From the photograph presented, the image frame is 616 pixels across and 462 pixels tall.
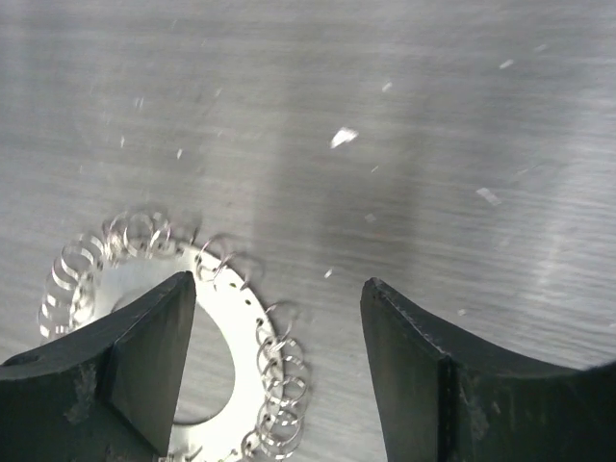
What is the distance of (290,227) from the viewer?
0.649 ft

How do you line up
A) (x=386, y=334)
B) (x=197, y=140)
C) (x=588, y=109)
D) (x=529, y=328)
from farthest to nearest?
(x=197, y=140), (x=529, y=328), (x=588, y=109), (x=386, y=334)

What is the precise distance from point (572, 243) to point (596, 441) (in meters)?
0.14

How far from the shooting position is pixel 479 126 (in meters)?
0.17

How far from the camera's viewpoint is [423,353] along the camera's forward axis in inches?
3.34

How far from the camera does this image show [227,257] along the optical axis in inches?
8.26

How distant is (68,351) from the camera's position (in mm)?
77

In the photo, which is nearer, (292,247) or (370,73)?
(370,73)

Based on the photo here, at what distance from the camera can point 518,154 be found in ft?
0.55

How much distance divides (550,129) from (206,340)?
187mm

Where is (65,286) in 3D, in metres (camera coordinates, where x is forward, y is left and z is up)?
(0.244, 0.147, -0.034)

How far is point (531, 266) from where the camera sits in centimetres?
17.3

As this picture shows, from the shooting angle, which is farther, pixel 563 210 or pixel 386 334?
pixel 563 210

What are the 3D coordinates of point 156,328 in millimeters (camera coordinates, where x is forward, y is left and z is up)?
(103, 39, -25)

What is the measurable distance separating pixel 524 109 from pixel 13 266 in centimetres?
29.2

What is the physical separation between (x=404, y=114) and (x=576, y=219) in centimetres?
7.8

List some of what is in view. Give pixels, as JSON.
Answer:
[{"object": "ring", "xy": [252, 337]}]

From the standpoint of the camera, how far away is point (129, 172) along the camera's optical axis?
0.22 metres
